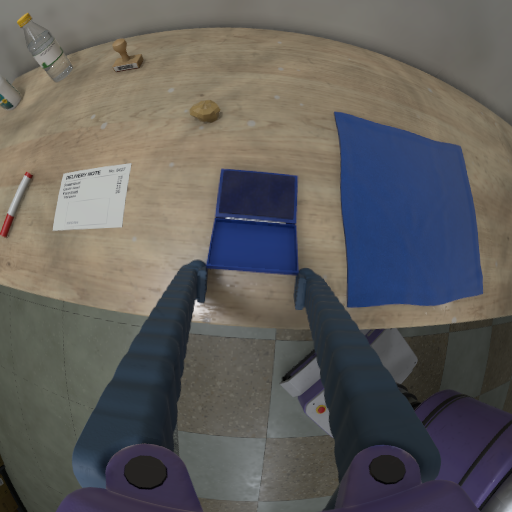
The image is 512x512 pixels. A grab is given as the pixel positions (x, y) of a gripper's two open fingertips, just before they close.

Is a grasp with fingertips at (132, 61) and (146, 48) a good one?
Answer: No

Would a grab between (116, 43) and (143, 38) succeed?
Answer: No

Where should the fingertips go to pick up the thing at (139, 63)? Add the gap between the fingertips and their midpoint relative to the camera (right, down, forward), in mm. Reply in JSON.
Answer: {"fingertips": [[108, 54], [137, 48]], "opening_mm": 67, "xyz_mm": [-264, -406, 314]}

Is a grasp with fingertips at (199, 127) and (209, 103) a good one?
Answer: Yes

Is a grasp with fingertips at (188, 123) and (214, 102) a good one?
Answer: Yes

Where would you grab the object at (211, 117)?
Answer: [[181, 115], [229, 115]]

